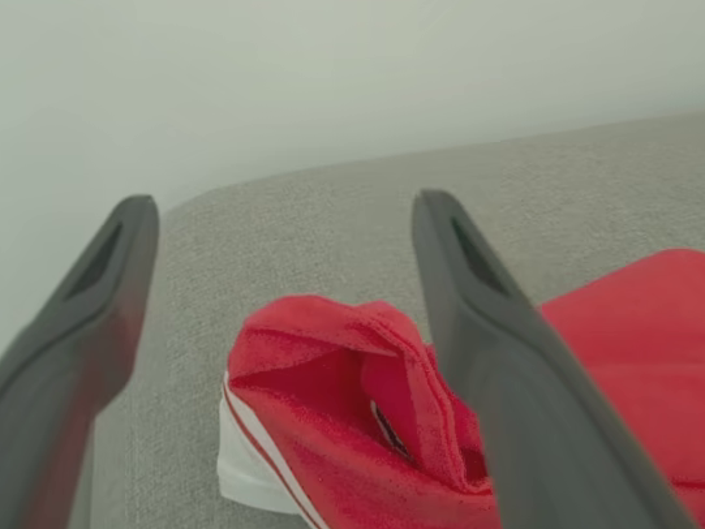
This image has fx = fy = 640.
Which one is closer to the lens, the spot at (321, 30) or the spot at (521, 87), in this image?
Answer: spot at (321, 30)
Relative to the camera, is the spot at (219, 164) nearer than the spot at (123, 42)? Reply YES or NO.
Answer: NO
Depth to the spot at (91, 155), please. Measure in inches. No need to be exact.
Answer: 21
